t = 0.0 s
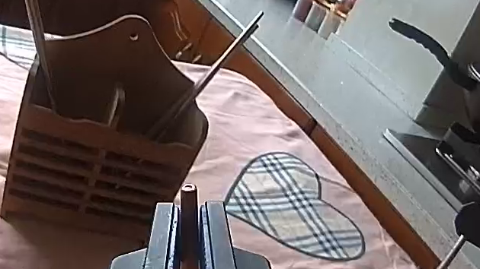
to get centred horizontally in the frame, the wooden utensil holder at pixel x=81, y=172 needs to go right.
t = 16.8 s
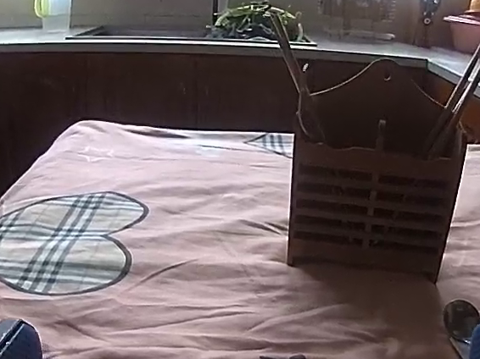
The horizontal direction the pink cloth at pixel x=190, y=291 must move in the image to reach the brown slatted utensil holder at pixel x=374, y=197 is right.
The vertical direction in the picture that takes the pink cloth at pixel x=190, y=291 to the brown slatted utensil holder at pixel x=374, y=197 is up.
